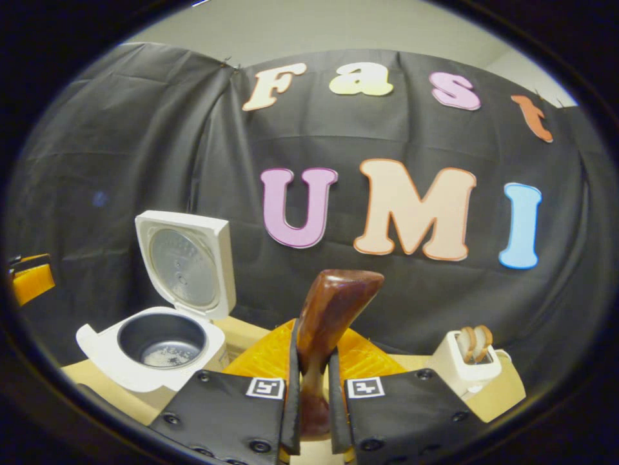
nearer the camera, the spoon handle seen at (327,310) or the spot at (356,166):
The spoon handle seen at (327,310)
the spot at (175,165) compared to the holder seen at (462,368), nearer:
The holder seen at (462,368)
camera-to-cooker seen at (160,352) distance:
25.9 centimeters
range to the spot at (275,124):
69.9 centimeters
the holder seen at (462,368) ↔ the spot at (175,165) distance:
110.6 centimeters
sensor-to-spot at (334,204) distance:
63.1 centimeters
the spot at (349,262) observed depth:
63.8 centimeters
